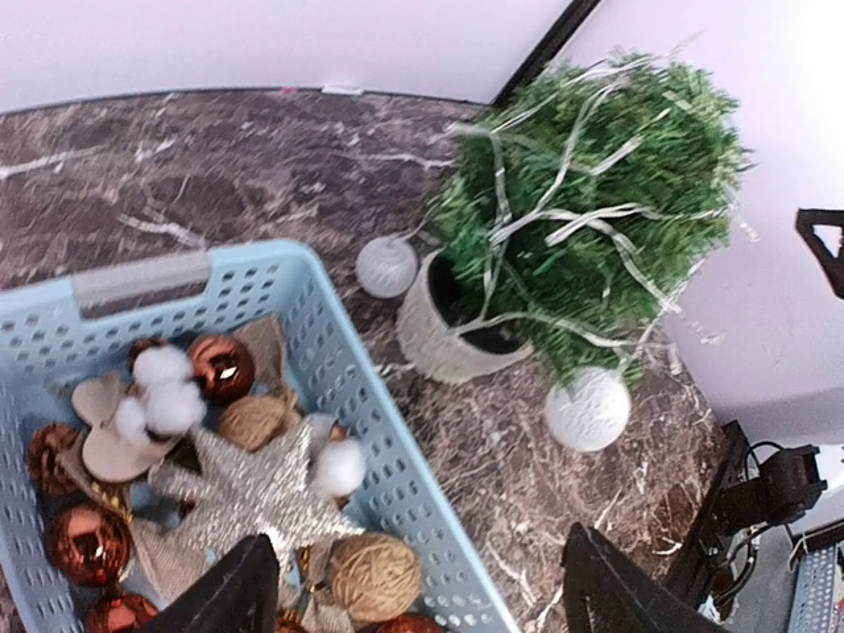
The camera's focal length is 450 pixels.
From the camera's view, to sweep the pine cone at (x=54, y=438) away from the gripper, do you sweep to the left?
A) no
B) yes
B)
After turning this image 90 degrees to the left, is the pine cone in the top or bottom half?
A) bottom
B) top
A)
